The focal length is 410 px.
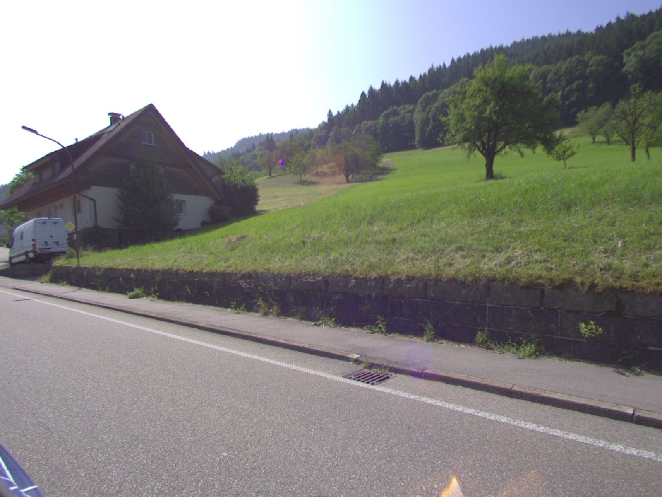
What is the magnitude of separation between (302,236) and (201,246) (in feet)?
14.7

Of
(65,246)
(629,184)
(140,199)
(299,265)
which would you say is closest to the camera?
(629,184)

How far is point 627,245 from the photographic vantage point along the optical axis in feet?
17.6

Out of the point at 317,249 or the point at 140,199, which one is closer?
the point at 317,249

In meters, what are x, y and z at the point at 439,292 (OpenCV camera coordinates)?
(1.68, 0.66, 6.42)

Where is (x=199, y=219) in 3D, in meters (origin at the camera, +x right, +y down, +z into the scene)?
(-11.92, -2.51, 37.04)

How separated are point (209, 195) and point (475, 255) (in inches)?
1365

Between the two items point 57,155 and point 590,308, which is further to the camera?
point 57,155

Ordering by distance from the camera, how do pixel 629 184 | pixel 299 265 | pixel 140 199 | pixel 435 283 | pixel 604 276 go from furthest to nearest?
pixel 140 199 > pixel 299 265 > pixel 629 184 > pixel 435 283 > pixel 604 276

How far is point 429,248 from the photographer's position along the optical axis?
7.19 metres

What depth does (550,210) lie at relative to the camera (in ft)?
22.7

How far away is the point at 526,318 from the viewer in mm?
5515

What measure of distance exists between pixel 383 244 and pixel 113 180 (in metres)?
29.2

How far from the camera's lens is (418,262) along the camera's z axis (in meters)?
6.99

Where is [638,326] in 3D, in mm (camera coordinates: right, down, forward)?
(3521, 870, 4808)

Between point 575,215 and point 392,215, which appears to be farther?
point 392,215

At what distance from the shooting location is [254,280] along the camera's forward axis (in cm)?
951

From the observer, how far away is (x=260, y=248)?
1070 centimetres

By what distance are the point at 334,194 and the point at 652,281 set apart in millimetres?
59336

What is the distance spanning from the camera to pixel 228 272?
10270 millimetres

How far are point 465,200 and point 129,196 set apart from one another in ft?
91.4

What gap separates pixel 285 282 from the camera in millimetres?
8810

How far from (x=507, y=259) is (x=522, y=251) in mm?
263
